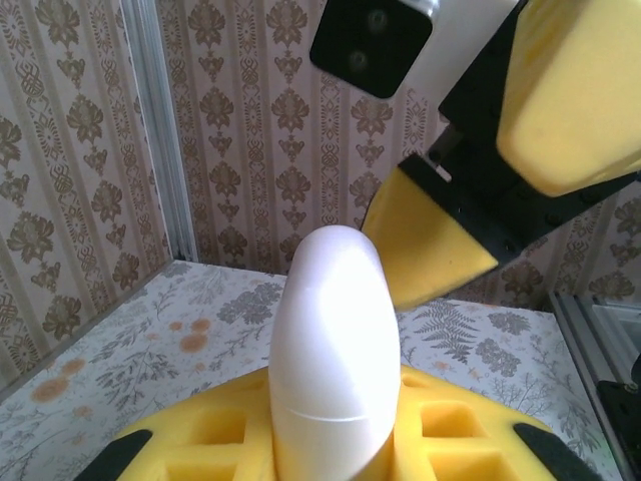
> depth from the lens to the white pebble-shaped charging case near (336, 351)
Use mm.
The depth is 55 millimeters.
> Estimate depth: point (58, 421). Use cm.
Maybe 45.5 centimeters.
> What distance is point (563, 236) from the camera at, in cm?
It's roughly 63.6 centimeters from the lens.
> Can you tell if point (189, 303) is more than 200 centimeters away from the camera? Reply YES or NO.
NO
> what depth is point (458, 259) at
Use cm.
Looks like 14.9 centimeters.
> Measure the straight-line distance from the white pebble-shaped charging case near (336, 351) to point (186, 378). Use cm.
The distance is about 52.2 centimeters.
